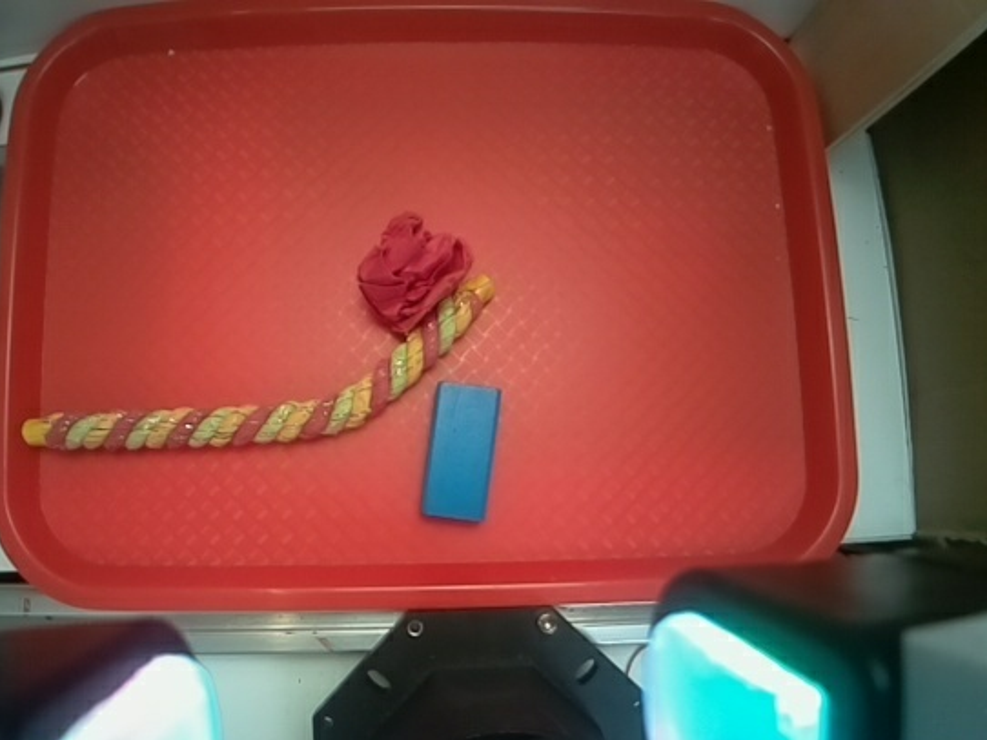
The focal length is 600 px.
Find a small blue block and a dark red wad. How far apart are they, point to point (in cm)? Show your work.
Small blue block: pixel (461, 454), depth: about 26.9 cm
Dark red wad: pixel (414, 272), depth: about 25.5 cm
Gap across the image: about 8.0 cm
Depth gap = 26.9 - 25.5 = 1.4 cm
Total distance = sqrt(gap across the image^2 + depth gap^2) = sqrt(8.0^2 + 1.4^2) = 8.1 cm
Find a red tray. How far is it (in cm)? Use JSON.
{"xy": [667, 219], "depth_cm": 28.7}
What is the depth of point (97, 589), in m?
0.261
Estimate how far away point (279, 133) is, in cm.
28.6
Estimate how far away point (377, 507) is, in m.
0.277
